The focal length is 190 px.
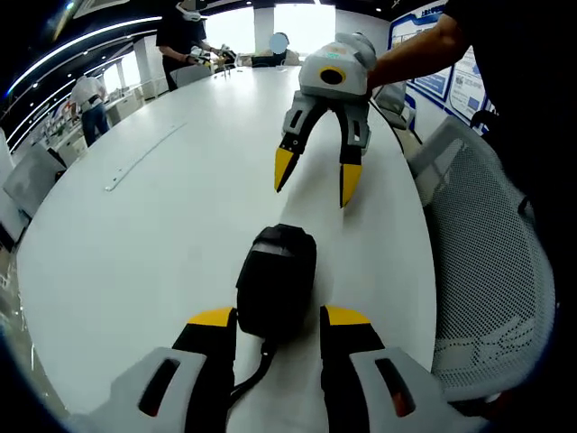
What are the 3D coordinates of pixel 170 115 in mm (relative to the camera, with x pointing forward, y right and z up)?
(540, -431, 396)

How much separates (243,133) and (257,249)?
36.4cm

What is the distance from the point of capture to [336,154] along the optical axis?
341mm

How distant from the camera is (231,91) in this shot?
2.240 ft

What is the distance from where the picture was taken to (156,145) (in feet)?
1.27

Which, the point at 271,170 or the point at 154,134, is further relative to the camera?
the point at 154,134

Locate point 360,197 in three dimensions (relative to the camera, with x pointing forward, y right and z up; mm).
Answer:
(273, 113, 35)

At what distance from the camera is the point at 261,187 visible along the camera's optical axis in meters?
0.28

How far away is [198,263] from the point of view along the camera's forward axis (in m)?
0.20

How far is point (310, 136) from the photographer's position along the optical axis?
0.39 metres

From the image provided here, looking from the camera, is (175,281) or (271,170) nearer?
(175,281)

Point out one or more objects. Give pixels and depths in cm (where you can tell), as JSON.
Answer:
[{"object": "grey mesh chair", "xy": [486, 253]}, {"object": "tape measure", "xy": [279, 271], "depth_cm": 10.7}]

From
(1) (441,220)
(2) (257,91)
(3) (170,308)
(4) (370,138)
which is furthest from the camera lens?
(2) (257,91)

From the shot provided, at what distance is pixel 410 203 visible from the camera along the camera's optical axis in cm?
26.8

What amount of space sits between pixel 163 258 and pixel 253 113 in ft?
1.49

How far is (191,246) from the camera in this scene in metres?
0.22

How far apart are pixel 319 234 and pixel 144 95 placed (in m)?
6.33

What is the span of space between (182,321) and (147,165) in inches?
13.72
